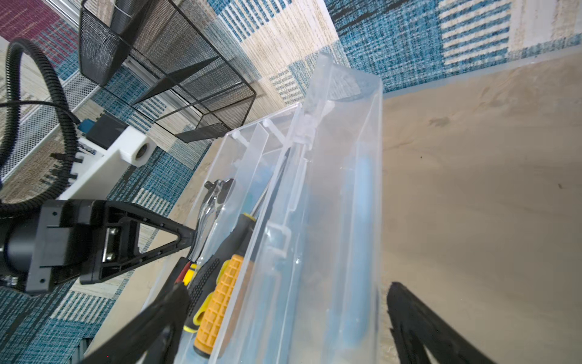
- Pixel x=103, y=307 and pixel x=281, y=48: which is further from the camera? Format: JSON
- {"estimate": "pixel x=103, y=307"}
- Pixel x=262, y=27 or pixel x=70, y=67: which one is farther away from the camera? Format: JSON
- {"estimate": "pixel x=70, y=67"}
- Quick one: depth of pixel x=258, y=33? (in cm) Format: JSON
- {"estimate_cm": 42.0}
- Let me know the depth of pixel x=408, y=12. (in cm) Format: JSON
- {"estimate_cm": 29.4}
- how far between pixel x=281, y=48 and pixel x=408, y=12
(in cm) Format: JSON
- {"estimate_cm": 23.0}
